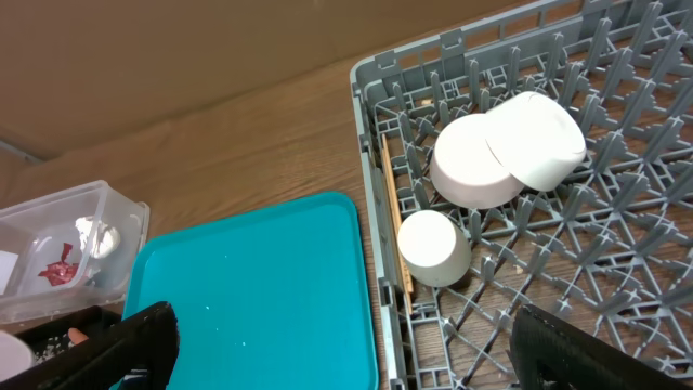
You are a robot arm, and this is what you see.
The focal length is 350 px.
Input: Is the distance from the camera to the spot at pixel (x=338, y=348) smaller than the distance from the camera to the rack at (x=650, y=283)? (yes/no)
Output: no
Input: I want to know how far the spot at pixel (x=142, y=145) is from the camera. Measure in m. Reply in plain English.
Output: About 0.786 meters.
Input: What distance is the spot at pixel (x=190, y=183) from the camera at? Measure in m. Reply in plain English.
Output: 0.677 meters.
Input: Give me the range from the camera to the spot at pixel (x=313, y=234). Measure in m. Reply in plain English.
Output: Roughly 0.532 meters from the viewpoint.
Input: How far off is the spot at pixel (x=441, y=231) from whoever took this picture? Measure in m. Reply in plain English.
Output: 0.338 meters, roughly.
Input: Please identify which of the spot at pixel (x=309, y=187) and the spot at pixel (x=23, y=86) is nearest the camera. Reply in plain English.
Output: The spot at pixel (x=309, y=187).
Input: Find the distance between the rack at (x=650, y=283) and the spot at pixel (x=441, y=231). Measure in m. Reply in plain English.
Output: 0.225 meters or so.
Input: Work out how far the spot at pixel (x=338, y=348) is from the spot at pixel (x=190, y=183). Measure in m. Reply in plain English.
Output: Roughly 0.429 meters.
